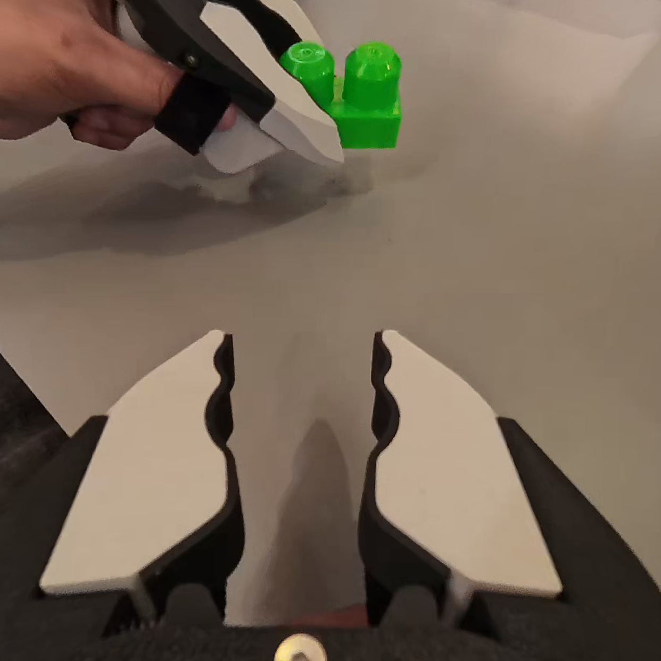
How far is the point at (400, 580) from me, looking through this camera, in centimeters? 6.8 cm
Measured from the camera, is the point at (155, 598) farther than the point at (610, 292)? no
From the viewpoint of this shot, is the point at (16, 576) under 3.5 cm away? no
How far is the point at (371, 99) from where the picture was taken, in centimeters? 22.3 cm
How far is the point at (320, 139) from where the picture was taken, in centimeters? 21.9 cm
